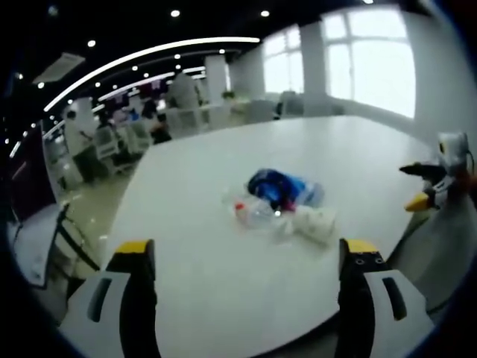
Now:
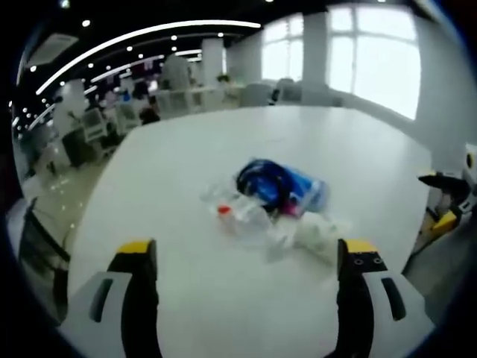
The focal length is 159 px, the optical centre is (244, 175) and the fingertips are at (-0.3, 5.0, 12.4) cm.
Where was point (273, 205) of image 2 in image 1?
[277, 203]
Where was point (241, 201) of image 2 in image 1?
[252, 199]
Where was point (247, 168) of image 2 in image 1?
[255, 177]
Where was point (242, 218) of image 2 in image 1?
[254, 211]
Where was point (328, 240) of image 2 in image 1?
[317, 224]
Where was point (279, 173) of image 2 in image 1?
[280, 179]
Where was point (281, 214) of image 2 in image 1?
[283, 209]
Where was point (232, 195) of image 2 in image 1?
[245, 196]
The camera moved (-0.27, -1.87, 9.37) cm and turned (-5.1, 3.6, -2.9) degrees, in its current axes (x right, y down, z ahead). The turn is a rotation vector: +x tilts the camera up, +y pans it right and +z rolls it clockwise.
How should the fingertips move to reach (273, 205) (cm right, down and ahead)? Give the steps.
Same point in image 1: (277, 203)
Lens distortion: small
Without the rotation = (277, 203) rotated by (5.1, -3.6, 2.9) degrees = (265, 190)
Shift in y = 190 − 205 = -15 px
Pixels from centre = 190 − 175 = 15 px
Depth = (focal length × move down − pixels from centre × move ahead) / shift = (159 × (-1.87) − 15 × 9.37) / (-15) = (-297.33 − 140.55) / (-15) = -437.88 / (-15) = 29.2 cm
Right of the camera ≈ 5.5 cm
Down from the camera ≈ 5.7 cm
From the fingertips = (right, down, depth) − fingertips = (5.5, 5.7, 29.2) − (-0.3, 5.0, 12.4) = (5.8, 0.7, 16.8) cm
Between the fingers? no
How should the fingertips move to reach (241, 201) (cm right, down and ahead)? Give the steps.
Same point in image 1: (252, 199)
Lens distortion: small
Without the rotation = (252, 199) rotated by (5.1, -3.6, 2.9) degrees = (241, 185)
Shift in y = 185 − 201 = -16 px
Pixels from centre = 185 − 175 = 10 px
Depth = (focal length × move down − pixels from centre × move ahead) / shift = (159 × (-1.87) − 10 × 9.37) / (-16) = (-297.33 − 93.7) / (-16) = -391.03 / (-16) = 24.4 cm
Right of the camera = (x − centre x) × depth / focal length = (241 − 244) × 24.4 / 159 = -0.5 cm
Down from the camera = (y − centre y) × depth / focal length = (201 − 175) × 24.4 / 159 = 4.0 cm
From the fingertips = (right, down, depth) − fingertips = (-0.5, 4.0, 24.4) − (-0.3, 5.0, 12.4) = (-0.2, -1.0, 12.0) cm
Between the fingers? no
